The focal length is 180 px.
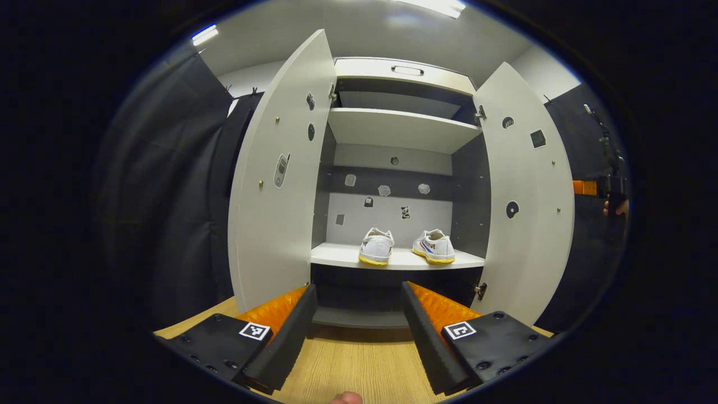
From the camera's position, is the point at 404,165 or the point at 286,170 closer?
the point at 286,170

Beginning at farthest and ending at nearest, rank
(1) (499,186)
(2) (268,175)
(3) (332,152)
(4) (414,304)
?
(3) (332,152), (1) (499,186), (2) (268,175), (4) (414,304)

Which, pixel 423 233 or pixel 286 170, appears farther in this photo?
pixel 423 233

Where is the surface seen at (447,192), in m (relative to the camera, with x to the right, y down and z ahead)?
(0.380, -0.059, 0.691)

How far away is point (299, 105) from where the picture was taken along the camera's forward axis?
0.260 meters

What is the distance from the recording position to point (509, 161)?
315 mm

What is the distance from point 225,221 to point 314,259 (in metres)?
0.737

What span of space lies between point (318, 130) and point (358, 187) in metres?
0.360

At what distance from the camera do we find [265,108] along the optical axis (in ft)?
0.537

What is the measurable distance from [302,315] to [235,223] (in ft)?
0.392

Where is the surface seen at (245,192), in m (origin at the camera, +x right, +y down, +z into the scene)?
(-0.118, -0.015, 0.162)

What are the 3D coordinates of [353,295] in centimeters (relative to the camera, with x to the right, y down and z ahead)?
(-1.9, 38.9, 60.3)

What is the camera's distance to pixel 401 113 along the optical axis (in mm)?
478

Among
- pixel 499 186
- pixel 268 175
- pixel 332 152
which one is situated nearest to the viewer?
pixel 268 175

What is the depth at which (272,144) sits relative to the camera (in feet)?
0.667

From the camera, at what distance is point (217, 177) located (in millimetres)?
826

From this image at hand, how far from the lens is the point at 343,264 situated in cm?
40.8

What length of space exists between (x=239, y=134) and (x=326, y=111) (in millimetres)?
831

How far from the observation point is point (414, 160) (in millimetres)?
703

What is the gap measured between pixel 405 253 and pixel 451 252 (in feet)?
0.643

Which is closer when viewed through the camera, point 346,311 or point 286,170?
point 286,170

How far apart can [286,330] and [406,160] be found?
0.738 m

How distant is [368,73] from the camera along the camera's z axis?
0.479 m
